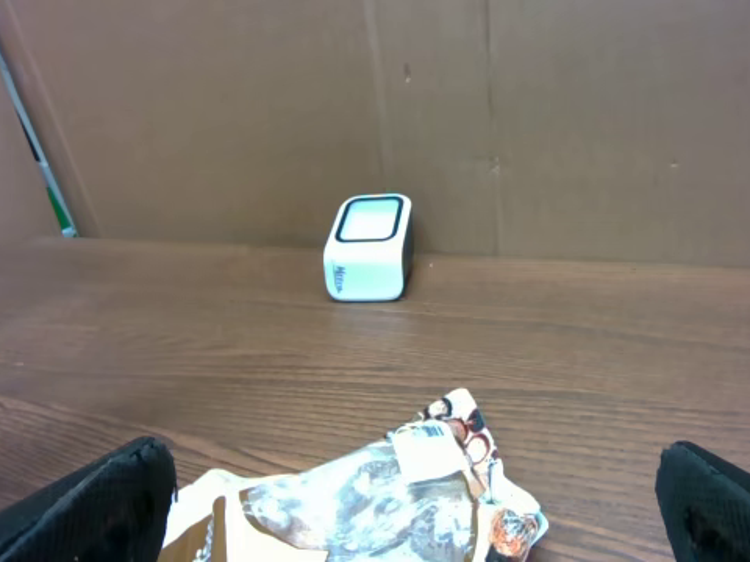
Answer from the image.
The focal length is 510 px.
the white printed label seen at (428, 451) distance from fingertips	22.6 cm
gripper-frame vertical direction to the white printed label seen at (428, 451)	down
